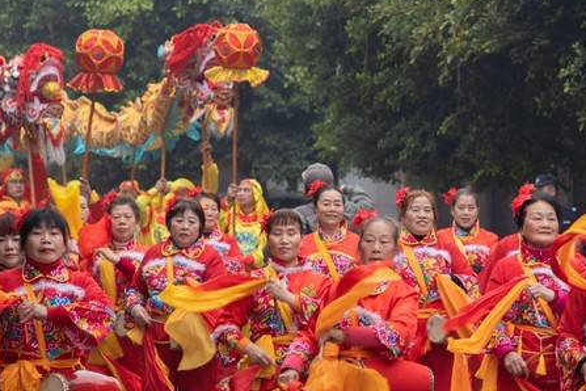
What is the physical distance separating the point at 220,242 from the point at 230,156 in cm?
2058

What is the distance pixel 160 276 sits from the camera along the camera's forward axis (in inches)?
442

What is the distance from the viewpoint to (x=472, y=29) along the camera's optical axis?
19.8 meters

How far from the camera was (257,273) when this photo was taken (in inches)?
403

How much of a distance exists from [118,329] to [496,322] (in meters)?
3.41

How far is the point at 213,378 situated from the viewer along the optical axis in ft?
36.5

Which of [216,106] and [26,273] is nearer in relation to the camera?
[26,273]

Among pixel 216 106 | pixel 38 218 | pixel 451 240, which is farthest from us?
pixel 216 106

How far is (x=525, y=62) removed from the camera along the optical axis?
20.3 m

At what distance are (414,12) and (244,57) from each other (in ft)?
15.2

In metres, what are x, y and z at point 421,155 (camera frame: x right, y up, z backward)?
(1.55, 0.48, -23.51)

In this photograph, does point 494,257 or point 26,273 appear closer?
point 26,273

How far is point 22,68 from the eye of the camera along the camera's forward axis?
2035cm

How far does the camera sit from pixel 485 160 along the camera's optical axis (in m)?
22.5

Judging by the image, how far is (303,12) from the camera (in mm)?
24737

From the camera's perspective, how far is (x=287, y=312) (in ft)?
33.7

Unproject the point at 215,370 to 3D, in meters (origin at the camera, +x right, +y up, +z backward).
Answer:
(-0.44, -1.00, -11.19)

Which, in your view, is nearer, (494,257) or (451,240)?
(494,257)

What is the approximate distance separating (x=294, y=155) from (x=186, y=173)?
238 centimetres

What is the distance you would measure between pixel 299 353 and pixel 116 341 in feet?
13.2

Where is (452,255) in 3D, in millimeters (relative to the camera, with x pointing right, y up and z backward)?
(995, -372, -12119)

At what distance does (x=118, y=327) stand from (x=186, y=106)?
7.36m

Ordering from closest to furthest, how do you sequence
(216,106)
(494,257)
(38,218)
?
1. (38,218)
2. (494,257)
3. (216,106)
